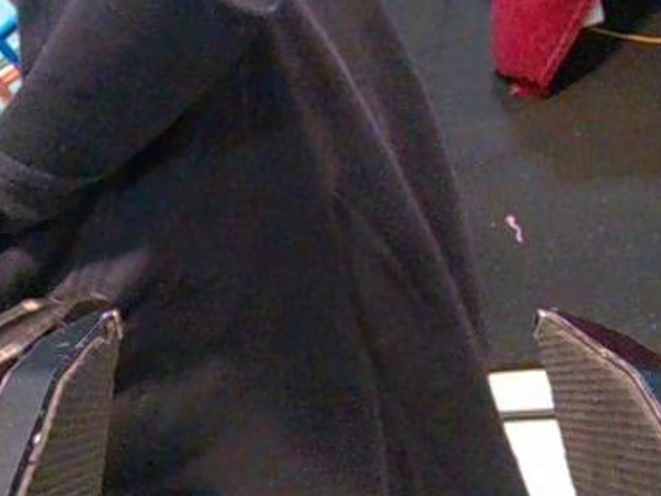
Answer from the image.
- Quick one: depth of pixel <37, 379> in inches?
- Pixel <37, 379> lies at roughly 3.3 inches from the camera.
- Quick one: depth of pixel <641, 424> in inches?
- Pixel <641, 424> lies at roughly 3.4 inches from the camera.
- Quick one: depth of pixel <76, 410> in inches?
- Pixel <76, 410> lies at roughly 3.4 inches from the camera.
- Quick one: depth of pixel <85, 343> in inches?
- Pixel <85, 343> lies at roughly 3.8 inches from the camera.
